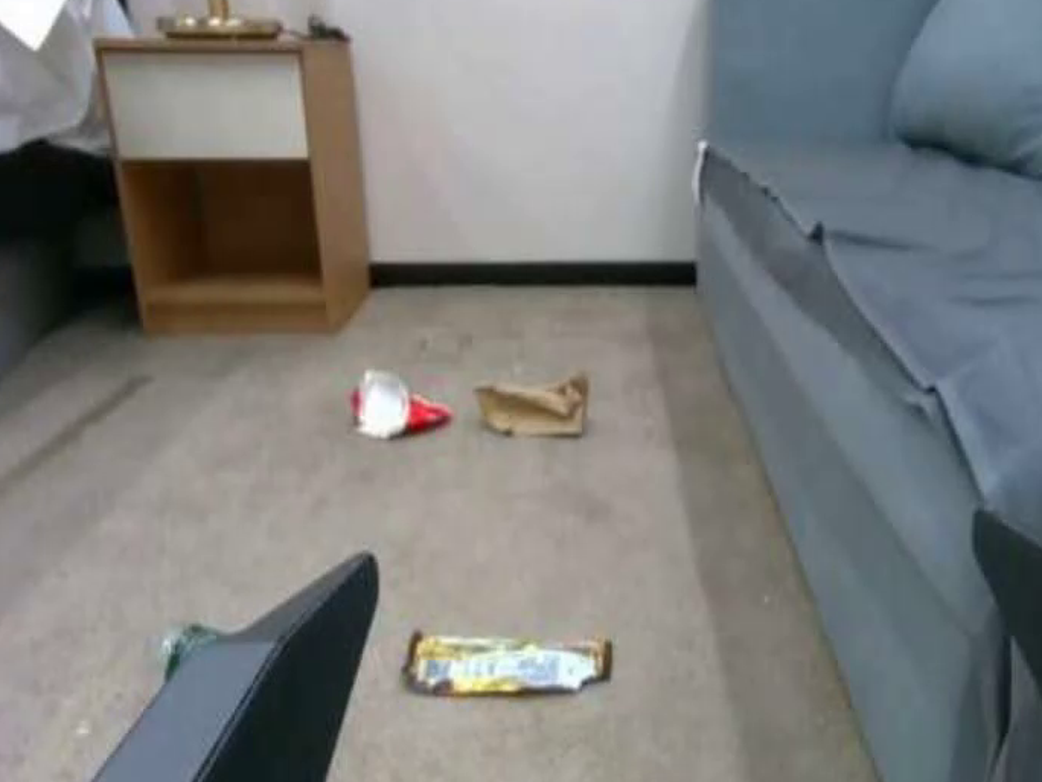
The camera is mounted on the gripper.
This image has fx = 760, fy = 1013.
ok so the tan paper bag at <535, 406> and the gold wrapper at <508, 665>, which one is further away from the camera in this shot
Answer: The tan paper bag.
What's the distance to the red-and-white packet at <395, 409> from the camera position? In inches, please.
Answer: About 47.0 in.
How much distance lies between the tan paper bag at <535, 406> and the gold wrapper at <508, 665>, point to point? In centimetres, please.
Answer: About 49.4 cm.
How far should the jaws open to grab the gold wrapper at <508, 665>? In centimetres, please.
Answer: About 5.6 cm.
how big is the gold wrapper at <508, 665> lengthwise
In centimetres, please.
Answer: About 20.6 cm.
